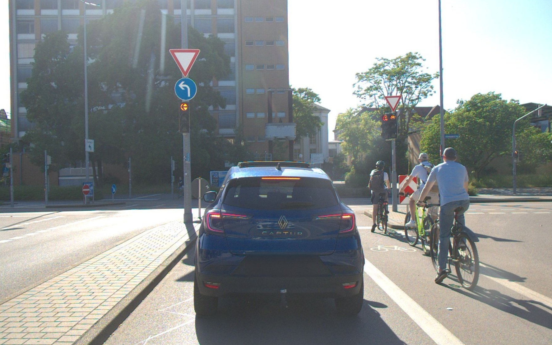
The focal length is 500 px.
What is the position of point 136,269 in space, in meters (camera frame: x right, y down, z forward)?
(-1.97, 1.30, 7.12)

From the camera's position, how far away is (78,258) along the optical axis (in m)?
8.92

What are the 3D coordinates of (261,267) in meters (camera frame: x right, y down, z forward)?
(-0.14, 0.87, 4.84)

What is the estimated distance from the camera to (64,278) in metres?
6.61

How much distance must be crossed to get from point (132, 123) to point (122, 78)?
458cm

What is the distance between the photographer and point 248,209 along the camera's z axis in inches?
192

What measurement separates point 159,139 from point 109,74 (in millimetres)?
7729

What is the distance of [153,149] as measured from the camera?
166 ft

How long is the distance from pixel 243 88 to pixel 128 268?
7363 centimetres

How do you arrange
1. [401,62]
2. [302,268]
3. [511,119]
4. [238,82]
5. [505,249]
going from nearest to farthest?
[302,268], [505,249], [511,119], [401,62], [238,82]

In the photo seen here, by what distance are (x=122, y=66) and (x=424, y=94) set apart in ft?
124

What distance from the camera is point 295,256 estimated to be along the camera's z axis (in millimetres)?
4799

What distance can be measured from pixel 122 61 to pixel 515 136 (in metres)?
36.7

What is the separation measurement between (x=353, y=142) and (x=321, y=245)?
73.0 m

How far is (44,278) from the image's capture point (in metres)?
7.20

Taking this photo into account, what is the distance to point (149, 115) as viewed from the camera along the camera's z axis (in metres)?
50.3

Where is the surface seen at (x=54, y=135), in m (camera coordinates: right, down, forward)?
(-20.24, -3.24, 45.86)

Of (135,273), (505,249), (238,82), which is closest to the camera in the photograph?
(135,273)

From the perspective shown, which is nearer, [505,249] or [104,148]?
[505,249]

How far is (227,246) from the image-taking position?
4872 millimetres

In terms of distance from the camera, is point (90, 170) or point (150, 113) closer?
point (150, 113)

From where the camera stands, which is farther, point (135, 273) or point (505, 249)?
point (505, 249)

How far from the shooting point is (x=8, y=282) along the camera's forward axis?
6982 millimetres
